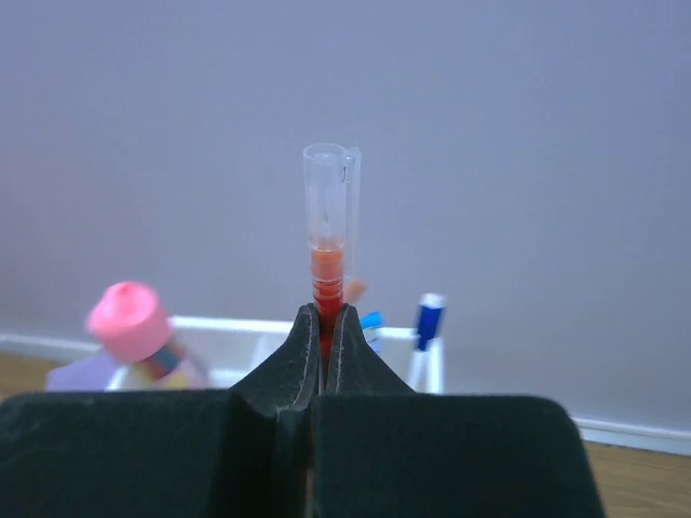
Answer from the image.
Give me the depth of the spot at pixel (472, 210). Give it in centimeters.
35.2cm

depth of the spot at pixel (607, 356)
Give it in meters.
0.435m

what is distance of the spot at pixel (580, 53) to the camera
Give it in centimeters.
25.8cm

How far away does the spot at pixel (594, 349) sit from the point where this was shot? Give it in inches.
17.0in

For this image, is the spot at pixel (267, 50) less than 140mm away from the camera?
no

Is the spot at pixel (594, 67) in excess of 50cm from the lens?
no

